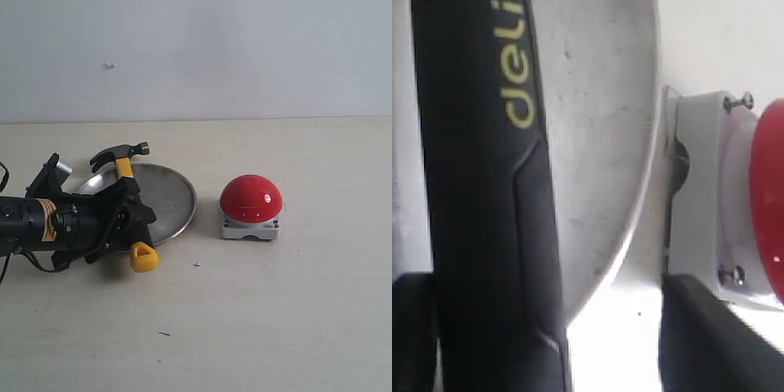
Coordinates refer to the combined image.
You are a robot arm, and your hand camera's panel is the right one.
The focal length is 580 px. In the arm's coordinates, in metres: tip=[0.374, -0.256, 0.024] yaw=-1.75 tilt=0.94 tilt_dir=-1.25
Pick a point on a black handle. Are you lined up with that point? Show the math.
Black handle: at (484, 138)
Where the gripper would land if lowered vertically: (421, 288)
Offset right in the picture: about -0.023 m, after correcting for the viewing angle (in raw pixels, the point is right of the landing spot)
Offset up in the picture: about 0.035 m
Picture right, in the arm's axes = (cos(yaw), sin(yaw)) = (cos(-1.75), sin(-1.75)) = (-0.178, -0.984)
Picture up, in the arm's axes = (-sin(yaw), cos(yaw)) = (0.984, -0.178)
Move = offset right * picture right + offset up * picture up = -0.023 * (-0.178, -0.984) + 0.035 * (0.984, -0.178) = (0.039, 0.016) m
Goal = tip + move = (0.374, -0.256) + (0.039, 0.016) = (0.413, -0.240) m
Length of the move = sqrt(0.039^2 + 0.016^2) = 0.042 m
Lined up (within 0.02 m)? 0.042 >= 0.02, so no
